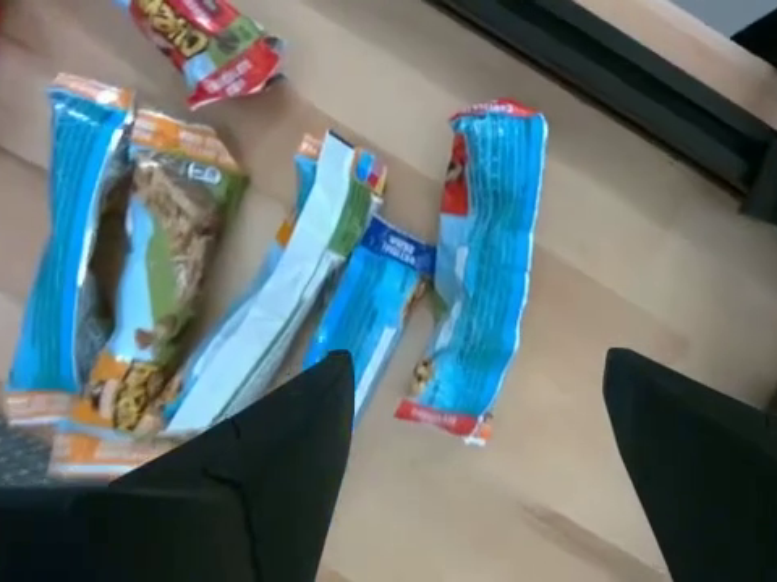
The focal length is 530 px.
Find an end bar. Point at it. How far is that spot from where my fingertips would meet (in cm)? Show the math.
Where the fingertips would meet: pixel (493, 377), depth ≈ 10.9 cm
End bar: pixel (486, 261), depth ≈ 17.7 cm
Ahead = object depth − fingertip depth = 17.7 − 10.9 = 6.8 cm
Right of the fingertips ≈ 0.4 cm
Down from the fingertips ≈ -2.7 cm
Total distance = √(ahead² + right² + down²) = √(6.8² + 0.4² + (-2.7)²) = 7.3 cm
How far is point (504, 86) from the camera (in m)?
0.188
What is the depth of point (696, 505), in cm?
7.7
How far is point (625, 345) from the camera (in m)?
0.200
